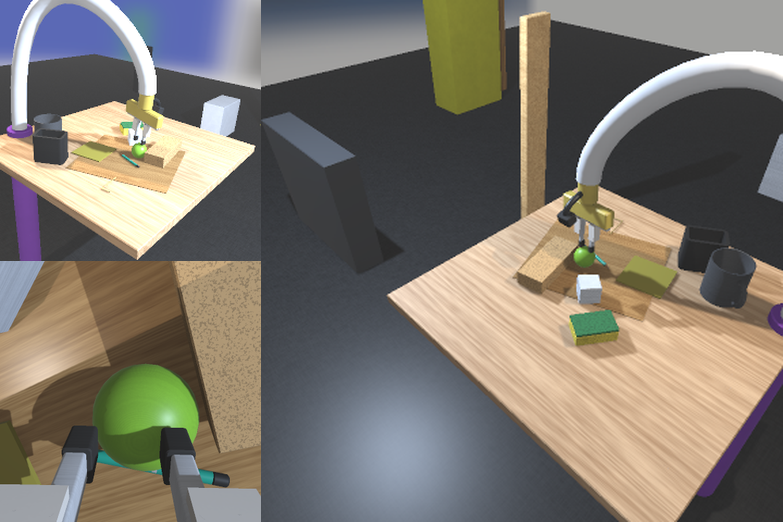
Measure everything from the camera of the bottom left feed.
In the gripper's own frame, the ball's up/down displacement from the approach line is 0.9 centimeters up.
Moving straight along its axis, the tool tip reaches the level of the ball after 0.5 centimeters.
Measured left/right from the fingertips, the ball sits 0.5 centimeters right.
